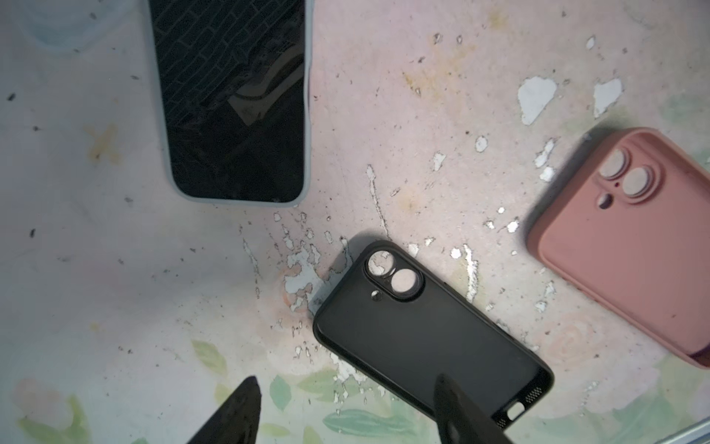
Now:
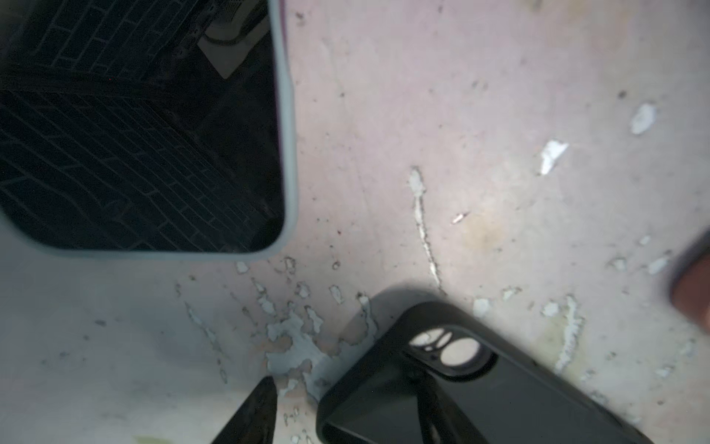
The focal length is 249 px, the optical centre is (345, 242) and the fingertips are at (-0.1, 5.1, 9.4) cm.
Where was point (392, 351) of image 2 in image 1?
[358, 269]
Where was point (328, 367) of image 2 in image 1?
[322, 288]
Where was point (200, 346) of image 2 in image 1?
[246, 269]
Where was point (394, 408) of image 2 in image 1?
[359, 313]
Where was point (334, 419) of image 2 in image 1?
[323, 317]
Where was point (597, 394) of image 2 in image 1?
[500, 323]
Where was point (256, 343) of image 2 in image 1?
[280, 268]
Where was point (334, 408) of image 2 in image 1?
[323, 307]
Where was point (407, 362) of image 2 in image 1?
[368, 283]
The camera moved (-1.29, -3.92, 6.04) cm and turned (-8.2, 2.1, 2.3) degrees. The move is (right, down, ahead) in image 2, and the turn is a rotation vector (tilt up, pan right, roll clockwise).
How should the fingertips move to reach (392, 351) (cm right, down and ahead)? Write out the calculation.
Same point in image 1: (358, 269)
Lens distortion: small
With the camera's turn undone = (358, 269) rotated by (8.2, -2.1, -2.3) degrees = (349, 233)
Disparity in y = 233 - 351 = -118 px
Pixels from centre = 233 - 242 = -9 px
Depth = (focal length · move down - pixels from centre · move ahead) / disparity = (249 · (-3.92) - (-9) · 6.04) / (-118) = (-976.08 - (-54.36)) / (-118) = -921.72 / (-118) = 7.8 cm
Right of the camera ≈ 1.5 cm
Down from the camera ≈ 3.2 cm
Offset = (right, down, depth) - fingertips = (1.5, 3.2, 7.8) - (-0.1, 5.1, 9.4) = (1.6, -1.9, -1.6) cm
Between the fingers? no
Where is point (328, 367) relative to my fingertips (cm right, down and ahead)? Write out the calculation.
Same point in image 1: (322, 288)
Lens distortion: small
With the camera's turn undone = (322, 288) rotated by (8.2, -2.1, -2.3) degrees = (314, 253)
Disparity in y = 253 - 367 = -114 px
Pixels from centre = 253 - 242 = 11 px
Depth = (focal length · move down - pixels from centre · move ahead) / disparity = (249 · (-3.92) - 11 · 6.04) / (-114) = (-976.08 - 66.44) / (-114) = -1042.52 / (-114) = 9.1 cm
Right of the camera ≈ -0.6 cm
Down from the camera ≈ 4.2 cm
Offset = (right, down, depth) - fingertips = (-0.6, 4.2, 9.1) - (-0.1, 5.1, 9.4) = (-0.5, -0.9, -0.3) cm
Between the fingers? yes
